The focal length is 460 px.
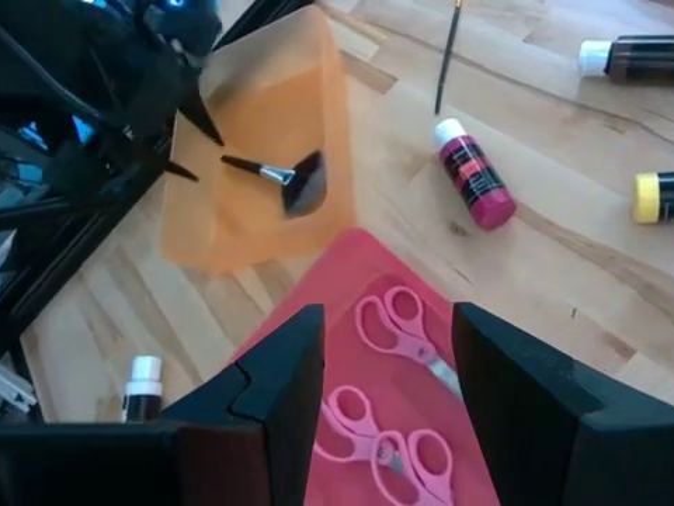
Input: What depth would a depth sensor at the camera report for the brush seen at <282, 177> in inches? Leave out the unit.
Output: 19.1
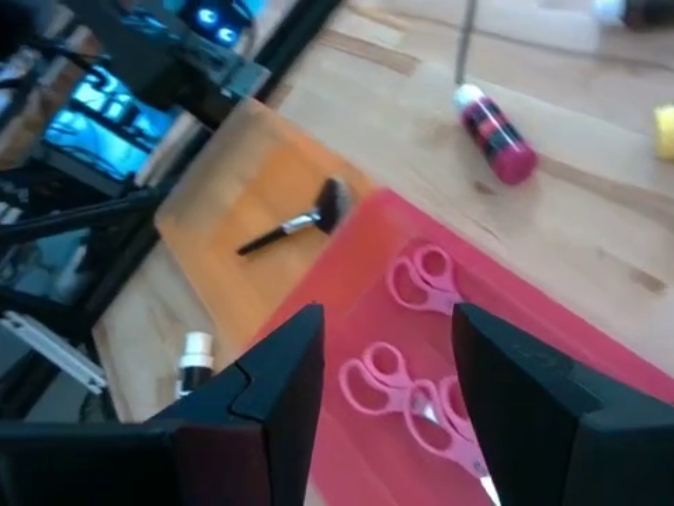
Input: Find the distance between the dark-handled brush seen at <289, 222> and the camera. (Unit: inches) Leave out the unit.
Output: 19.3
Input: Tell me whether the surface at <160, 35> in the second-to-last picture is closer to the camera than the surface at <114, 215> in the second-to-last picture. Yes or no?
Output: yes
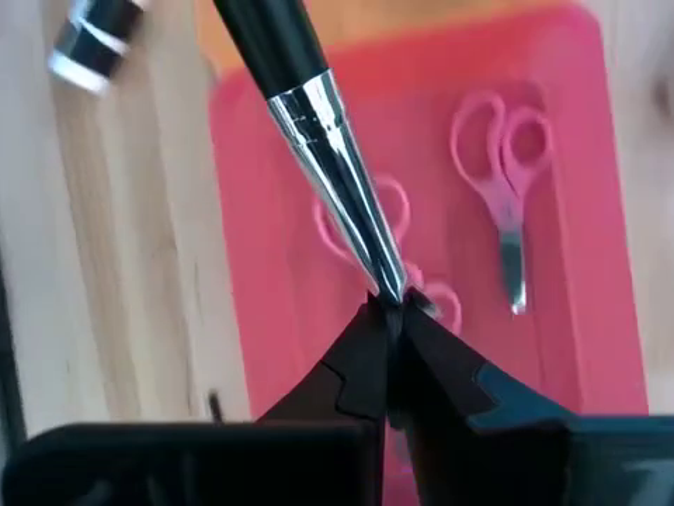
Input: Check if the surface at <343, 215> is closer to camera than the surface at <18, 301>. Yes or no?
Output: yes
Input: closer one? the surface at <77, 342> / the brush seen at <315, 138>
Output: brush seen at <315, 138>
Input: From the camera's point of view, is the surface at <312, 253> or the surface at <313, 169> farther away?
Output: surface at <312, 253>
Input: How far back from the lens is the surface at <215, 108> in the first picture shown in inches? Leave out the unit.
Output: 23.1
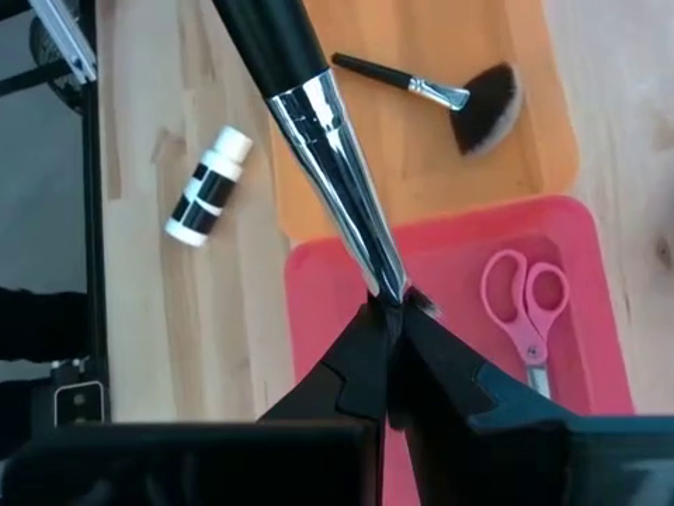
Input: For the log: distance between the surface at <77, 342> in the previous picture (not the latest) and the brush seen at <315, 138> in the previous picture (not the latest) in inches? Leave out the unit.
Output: 12.6
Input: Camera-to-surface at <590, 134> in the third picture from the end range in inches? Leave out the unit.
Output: 13.6
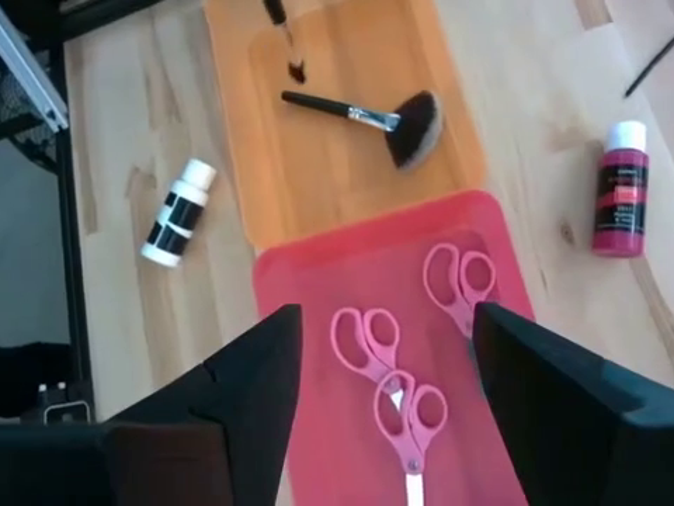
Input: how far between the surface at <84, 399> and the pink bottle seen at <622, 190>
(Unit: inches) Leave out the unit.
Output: 19.1
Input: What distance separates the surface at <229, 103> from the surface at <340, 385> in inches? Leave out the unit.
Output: 11.5
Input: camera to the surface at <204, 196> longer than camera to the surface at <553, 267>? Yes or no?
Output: yes
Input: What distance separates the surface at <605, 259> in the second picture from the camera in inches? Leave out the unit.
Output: 12.0
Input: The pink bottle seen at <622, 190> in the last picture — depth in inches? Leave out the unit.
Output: 12.5
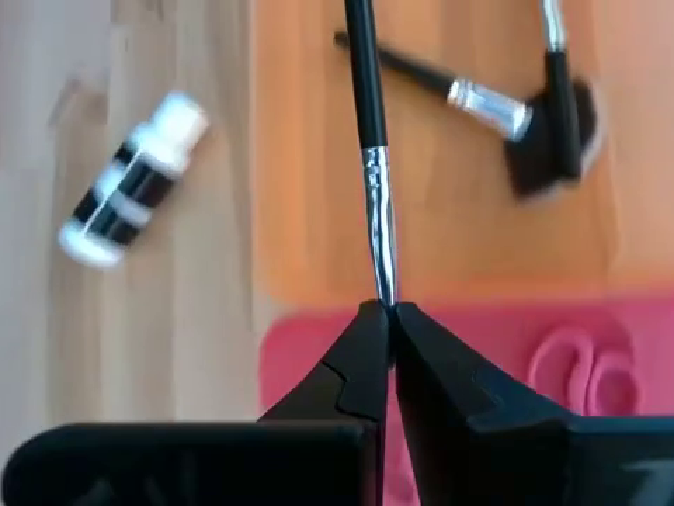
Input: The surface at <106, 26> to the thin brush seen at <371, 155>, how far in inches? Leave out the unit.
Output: 10.7
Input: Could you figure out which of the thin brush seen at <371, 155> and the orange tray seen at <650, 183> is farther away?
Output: orange tray
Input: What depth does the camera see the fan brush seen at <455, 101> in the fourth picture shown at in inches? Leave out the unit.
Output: 13.2
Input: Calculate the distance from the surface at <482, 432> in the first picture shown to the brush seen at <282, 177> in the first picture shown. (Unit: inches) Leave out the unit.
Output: 16.6
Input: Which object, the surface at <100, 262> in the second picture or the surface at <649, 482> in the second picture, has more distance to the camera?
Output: surface at <100, 262> in the second picture
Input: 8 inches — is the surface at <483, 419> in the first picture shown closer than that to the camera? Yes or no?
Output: yes
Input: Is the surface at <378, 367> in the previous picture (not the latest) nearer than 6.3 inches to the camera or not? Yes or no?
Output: no
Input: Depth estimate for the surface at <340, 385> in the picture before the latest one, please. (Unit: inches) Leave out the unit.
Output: 14.9
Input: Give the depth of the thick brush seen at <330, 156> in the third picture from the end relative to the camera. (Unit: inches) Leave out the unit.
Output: 3.2
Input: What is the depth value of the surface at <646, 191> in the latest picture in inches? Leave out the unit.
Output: 9.2
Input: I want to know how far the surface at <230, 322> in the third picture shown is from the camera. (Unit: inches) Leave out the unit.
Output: 12.0
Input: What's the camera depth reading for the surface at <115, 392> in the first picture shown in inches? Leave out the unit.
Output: 19.3
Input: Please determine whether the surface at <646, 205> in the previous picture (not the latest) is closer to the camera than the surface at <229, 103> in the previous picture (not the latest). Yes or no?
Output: yes
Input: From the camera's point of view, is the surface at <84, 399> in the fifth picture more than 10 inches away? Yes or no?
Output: yes
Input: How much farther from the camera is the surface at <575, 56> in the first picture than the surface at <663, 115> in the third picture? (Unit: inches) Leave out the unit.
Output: 5.4
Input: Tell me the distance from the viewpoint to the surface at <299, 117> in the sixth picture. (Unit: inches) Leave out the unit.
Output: 10.4
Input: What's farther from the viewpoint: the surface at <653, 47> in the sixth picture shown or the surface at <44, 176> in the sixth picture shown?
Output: surface at <44, 176> in the sixth picture shown
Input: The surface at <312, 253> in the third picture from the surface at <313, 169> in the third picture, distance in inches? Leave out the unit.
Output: 8.1
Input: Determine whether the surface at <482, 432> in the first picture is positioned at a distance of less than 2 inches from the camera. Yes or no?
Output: no
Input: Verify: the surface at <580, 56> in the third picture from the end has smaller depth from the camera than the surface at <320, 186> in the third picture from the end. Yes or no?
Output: no
